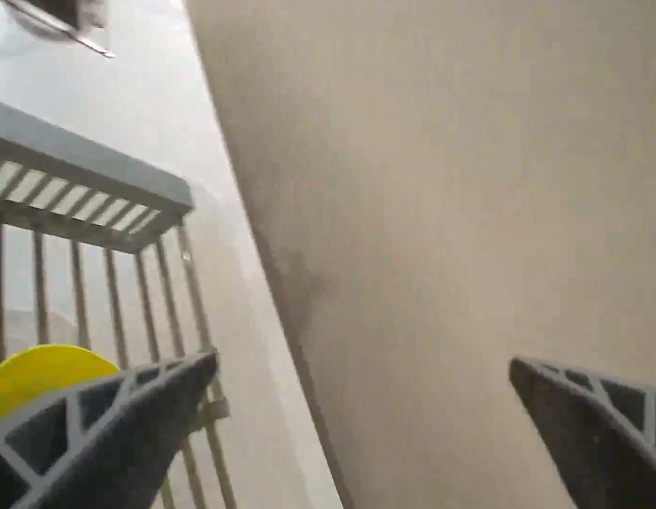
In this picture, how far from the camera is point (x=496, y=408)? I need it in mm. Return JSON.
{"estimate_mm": 890}
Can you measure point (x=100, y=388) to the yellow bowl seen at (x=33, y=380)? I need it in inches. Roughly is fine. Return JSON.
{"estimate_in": 9}
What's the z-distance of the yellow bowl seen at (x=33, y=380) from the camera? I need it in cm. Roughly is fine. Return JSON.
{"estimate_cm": 27}
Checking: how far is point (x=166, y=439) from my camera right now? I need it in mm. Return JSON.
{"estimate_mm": 95}
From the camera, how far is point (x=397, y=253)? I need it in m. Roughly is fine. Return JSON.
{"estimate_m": 1.05}
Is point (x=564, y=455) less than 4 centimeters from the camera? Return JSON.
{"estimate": false}
